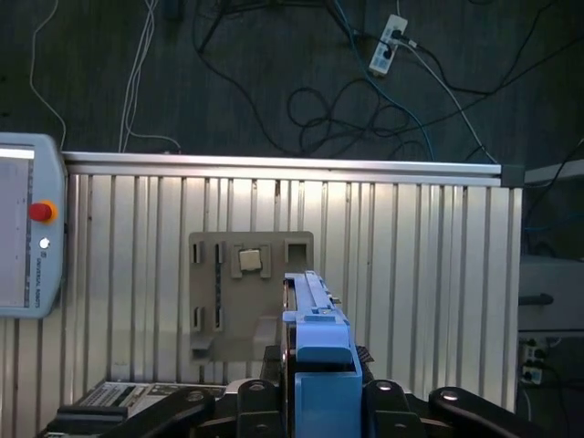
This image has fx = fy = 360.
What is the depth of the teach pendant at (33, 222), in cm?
57.2
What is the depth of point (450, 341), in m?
0.613
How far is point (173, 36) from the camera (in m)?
1.445
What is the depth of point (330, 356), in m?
0.115
